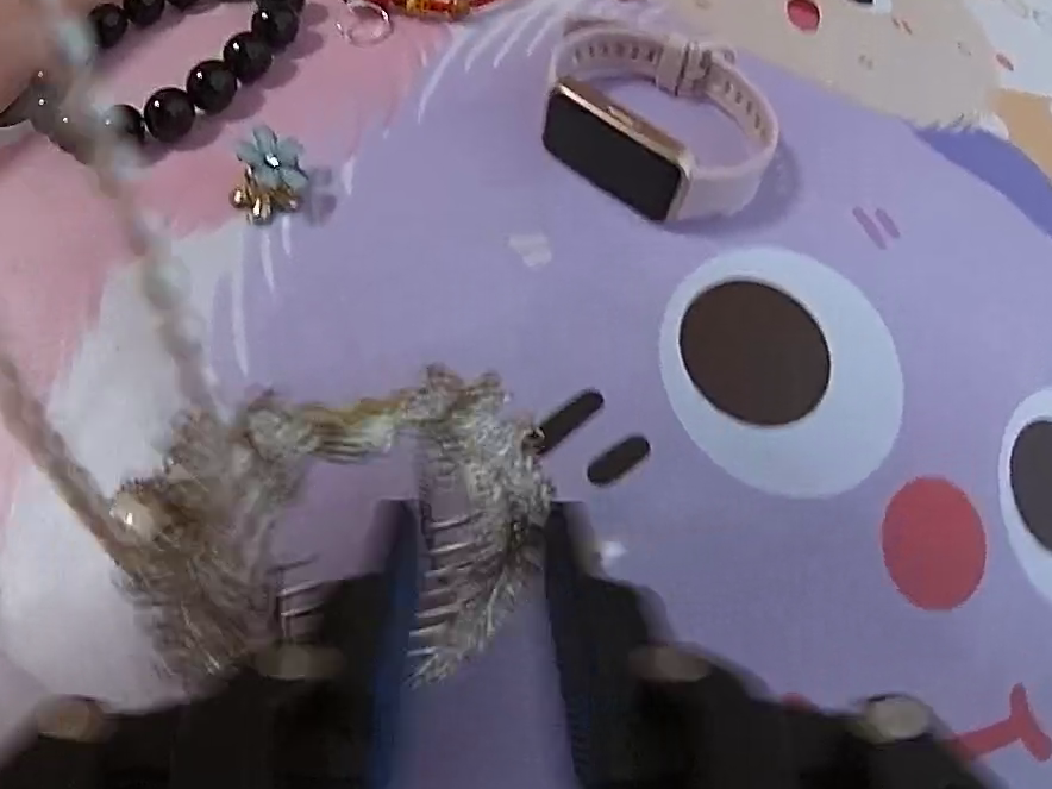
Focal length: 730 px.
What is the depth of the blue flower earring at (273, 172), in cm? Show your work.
Physical span ≈ 2.3 cm
Endpoints: (265, 225), (280, 136)
Span in pixels = √((280 − 265)² + (225 − 136)²) = 90 px
Depth = focal length × physical span / span in pixels = 730 × 2.3 / 90 = 18.7 cm
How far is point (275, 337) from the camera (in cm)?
16.6
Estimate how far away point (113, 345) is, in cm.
16.4
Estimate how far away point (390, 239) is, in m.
0.18
